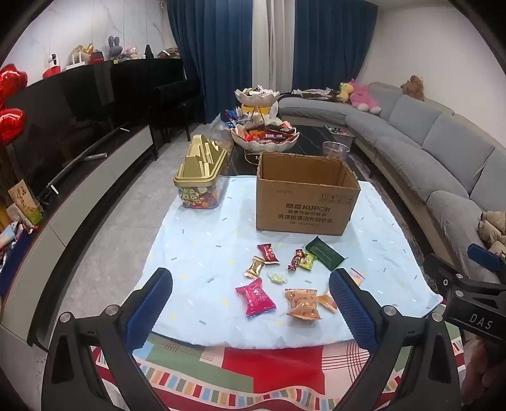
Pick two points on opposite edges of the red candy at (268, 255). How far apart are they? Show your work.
Physical size ≈ 5.0 cm
Opposite edges: (263, 244), (272, 264)
Size in the image = √((272 − 263)² + (264 − 244)²) = 22 px
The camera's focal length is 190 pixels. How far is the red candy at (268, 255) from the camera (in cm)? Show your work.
Distance from the camera = focal length × physical size / size in the image = 190 × 5.0 / 22 = 43.2 cm
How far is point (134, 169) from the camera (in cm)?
152.6
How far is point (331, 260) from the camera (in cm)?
41.2
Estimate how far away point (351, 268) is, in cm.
39.0
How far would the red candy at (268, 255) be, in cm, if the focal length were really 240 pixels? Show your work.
Distance from the camera = focal length × physical size / size in the image = 240 × 5.0 / 22 = 54.5 cm
